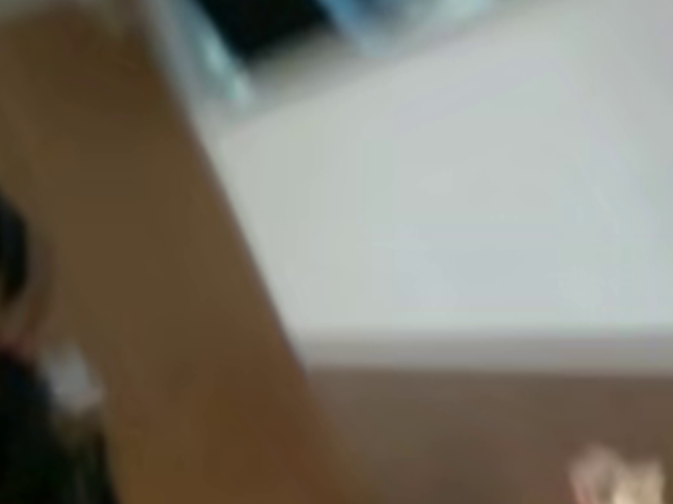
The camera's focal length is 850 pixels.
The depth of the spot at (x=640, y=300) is 75 cm.
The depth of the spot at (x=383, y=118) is 89 cm.
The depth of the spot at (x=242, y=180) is 113 cm.
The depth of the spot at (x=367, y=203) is 97 cm.
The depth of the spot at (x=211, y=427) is 101 cm.
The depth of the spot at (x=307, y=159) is 101 cm.
